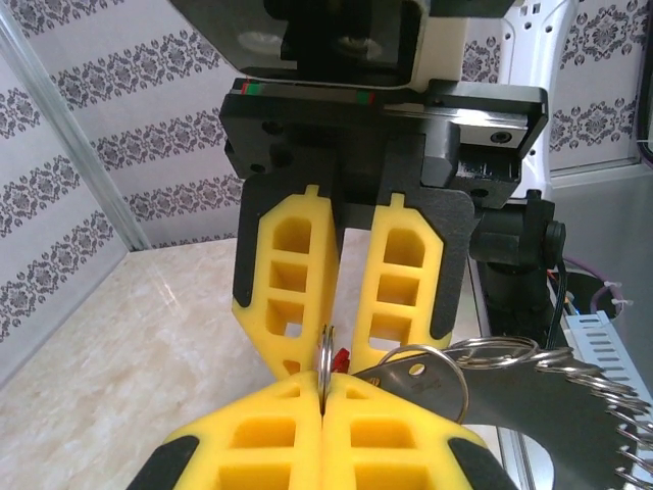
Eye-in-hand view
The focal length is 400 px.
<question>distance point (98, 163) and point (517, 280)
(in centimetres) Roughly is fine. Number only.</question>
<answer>84</answer>
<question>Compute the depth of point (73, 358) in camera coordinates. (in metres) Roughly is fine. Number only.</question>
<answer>0.63</answer>
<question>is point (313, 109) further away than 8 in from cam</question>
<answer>nope</answer>
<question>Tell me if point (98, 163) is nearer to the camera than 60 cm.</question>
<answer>nope</answer>
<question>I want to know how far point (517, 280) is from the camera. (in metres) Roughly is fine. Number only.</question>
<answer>0.41</answer>
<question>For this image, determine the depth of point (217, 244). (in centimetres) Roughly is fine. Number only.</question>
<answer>81</answer>
